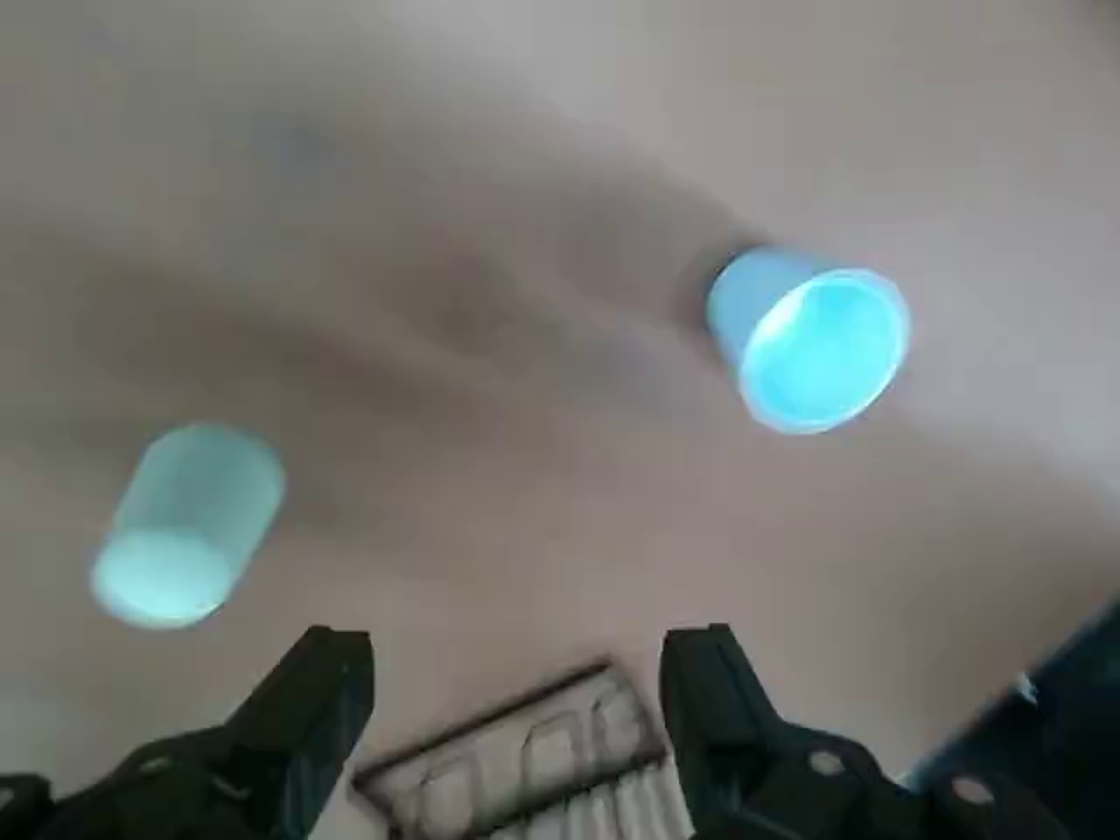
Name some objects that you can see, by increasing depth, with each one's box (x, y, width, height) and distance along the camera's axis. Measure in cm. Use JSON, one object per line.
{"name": "light blue cup", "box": [91, 424, 194, 204], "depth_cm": 30.9}
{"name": "light blue cup", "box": [707, 247, 203, 187], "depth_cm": 36.0}
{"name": "black wire rack", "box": [352, 660, 336, 180], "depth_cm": 54.4}

